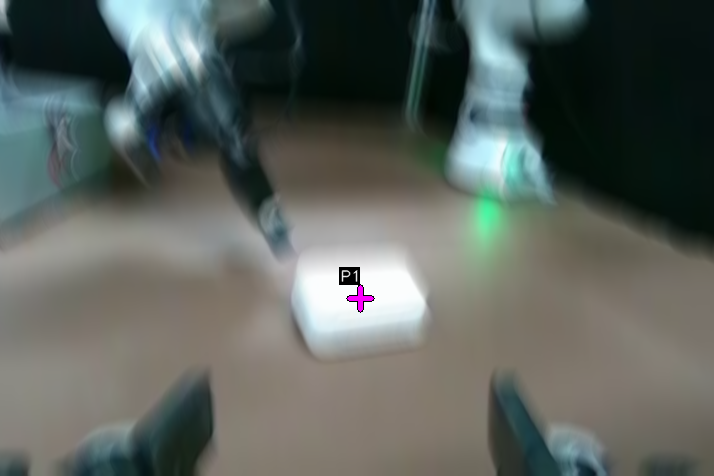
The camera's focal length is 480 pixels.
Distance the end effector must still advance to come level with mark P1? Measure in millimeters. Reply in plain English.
Roughly 250 mm ahead of the tips.
